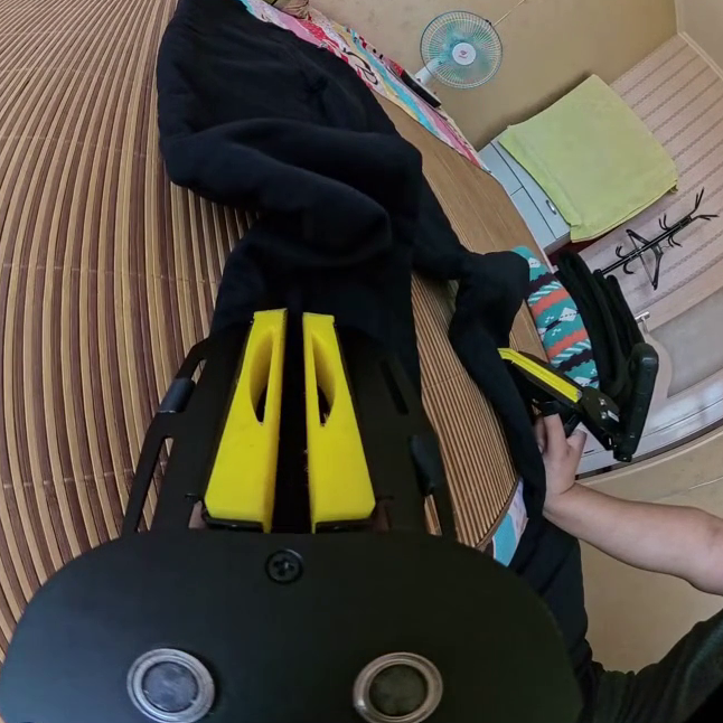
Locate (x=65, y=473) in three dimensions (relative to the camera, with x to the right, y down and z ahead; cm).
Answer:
(-11.8, 5.2, 8.9)

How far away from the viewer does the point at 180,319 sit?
0.492 feet

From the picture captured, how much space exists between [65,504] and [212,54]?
473 millimetres

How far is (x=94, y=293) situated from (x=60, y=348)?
34 mm

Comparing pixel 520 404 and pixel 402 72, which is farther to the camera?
pixel 402 72

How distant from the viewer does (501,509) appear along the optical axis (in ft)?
1.00

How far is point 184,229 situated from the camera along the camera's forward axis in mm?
167

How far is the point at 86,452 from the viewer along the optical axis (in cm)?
9.9

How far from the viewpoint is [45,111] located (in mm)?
100

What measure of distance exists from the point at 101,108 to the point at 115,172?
0.09 m

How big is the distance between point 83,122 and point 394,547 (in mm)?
299

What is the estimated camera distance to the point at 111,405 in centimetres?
11.2

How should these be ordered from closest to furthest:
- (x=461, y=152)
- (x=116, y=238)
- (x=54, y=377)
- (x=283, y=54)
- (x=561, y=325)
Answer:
(x=54, y=377), (x=116, y=238), (x=283, y=54), (x=561, y=325), (x=461, y=152)

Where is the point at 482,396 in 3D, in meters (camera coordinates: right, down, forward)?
(0.142, 0.043, 0.362)

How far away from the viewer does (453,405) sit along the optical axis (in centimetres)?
31.0

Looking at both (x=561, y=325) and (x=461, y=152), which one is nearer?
(x=561, y=325)

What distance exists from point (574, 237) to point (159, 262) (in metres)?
2.44

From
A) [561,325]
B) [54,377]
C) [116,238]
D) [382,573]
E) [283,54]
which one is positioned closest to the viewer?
[382,573]

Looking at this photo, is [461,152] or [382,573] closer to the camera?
[382,573]

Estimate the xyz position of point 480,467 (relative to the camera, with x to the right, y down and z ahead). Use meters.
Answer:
(0.121, 0.106, 0.305)

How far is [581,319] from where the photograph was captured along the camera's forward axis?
662 millimetres

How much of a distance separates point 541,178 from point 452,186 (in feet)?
5.79

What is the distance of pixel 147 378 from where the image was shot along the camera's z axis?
0.421ft
